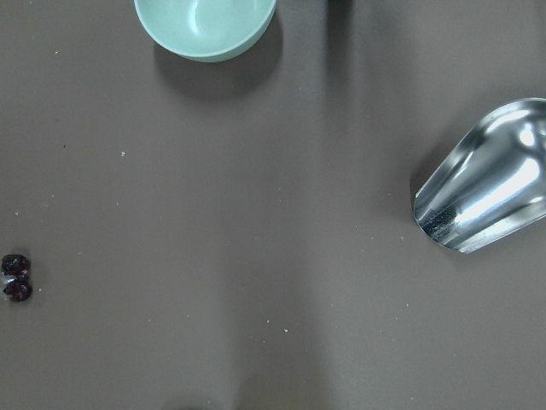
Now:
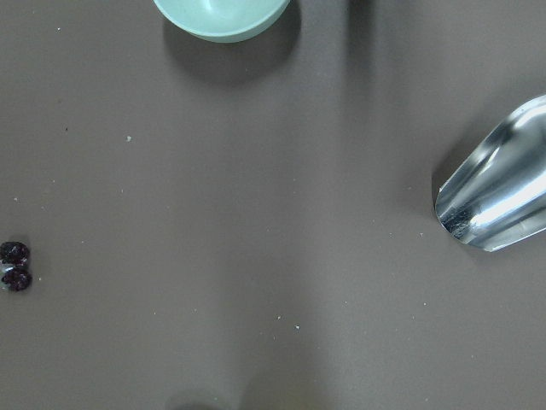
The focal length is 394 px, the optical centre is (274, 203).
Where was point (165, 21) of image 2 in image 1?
[155, 45]
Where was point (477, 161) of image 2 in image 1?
[452, 164]
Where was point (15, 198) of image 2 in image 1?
[16, 213]
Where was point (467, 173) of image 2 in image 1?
[444, 177]
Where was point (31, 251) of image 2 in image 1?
[31, 263]
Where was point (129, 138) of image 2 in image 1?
[123, 153]
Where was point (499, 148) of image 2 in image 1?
[472, 152]
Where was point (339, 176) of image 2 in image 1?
[322, 184]
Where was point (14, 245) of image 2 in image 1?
[15, 257]
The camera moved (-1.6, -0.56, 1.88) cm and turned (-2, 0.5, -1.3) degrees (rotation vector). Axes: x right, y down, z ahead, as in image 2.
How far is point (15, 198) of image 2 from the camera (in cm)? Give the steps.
Same point in image 1: (16, 213)
Lens distortion: small
With the camera's turn undone = (16, 213) rotated by (2, -0.5, 1.3) degrees = (11, 193)
Parallax in y = 193 - 198 = -5 px, too small to triangulate
Depth by eye ~ 40.8 cm
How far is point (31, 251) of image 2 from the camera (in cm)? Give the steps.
Same point in image 1: (31, 263)
Lens distortion: small
With the camera's turn undone = (31, 263) rotated by (2, -0.5, 1.3) degrees = (26, 244)
Parallax in y = 244 - 251 = -7 px, too small to triangulate
Depth by eye ~ 40.6 cm
